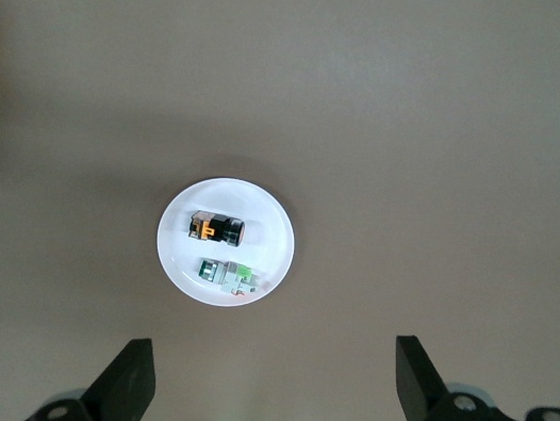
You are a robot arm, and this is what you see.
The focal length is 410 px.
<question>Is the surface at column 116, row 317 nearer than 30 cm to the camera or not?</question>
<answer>Nope.</answer>
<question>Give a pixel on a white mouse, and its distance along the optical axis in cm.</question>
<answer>This image doesn't seem to have a white mouse in it.</answer>
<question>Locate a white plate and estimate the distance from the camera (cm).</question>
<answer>column 177, row 251, 57.4 cm</answer>
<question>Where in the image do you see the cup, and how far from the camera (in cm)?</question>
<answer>I can't see the cup here.</answer>
